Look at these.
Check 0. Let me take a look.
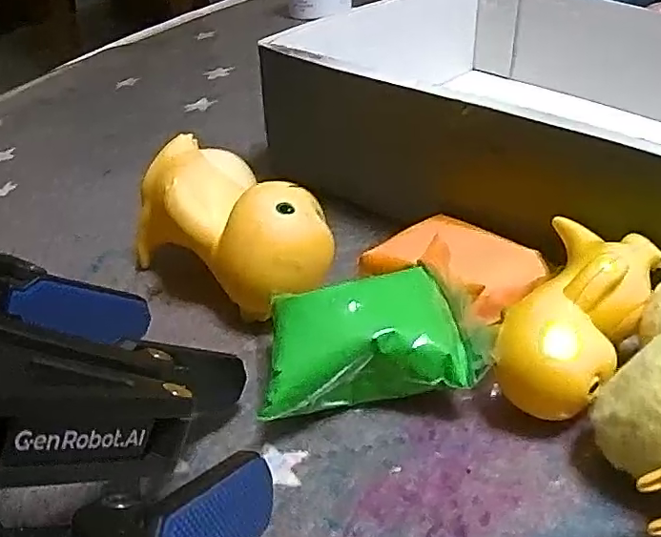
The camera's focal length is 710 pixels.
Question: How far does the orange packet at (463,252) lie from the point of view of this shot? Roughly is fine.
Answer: 257 millimeters.

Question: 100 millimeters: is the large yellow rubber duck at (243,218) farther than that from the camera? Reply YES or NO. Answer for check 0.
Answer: YES.

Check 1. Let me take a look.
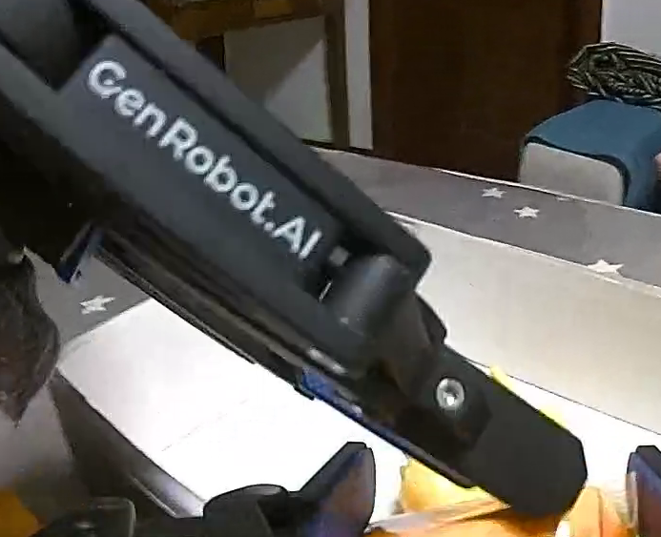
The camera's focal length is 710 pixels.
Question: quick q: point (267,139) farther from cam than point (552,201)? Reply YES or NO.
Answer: NO.

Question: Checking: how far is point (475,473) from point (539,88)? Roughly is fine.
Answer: 2369 millimeters.

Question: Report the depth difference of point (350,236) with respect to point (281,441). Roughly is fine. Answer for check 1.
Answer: -229 millimeters.

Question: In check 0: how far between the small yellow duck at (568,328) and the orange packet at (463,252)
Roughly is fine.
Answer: 62 millimeters.

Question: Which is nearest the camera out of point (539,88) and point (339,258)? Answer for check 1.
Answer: Point (339,258).

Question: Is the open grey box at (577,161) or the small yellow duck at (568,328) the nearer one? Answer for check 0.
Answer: The small yellow duck.

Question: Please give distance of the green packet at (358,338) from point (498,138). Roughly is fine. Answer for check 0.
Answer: 99 millimeters.

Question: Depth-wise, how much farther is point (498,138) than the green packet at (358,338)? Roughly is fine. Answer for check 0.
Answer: 46 millimeters.

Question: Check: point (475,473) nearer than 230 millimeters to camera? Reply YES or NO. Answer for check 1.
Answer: YES.

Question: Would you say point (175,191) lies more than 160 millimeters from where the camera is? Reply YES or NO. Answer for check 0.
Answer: YES.

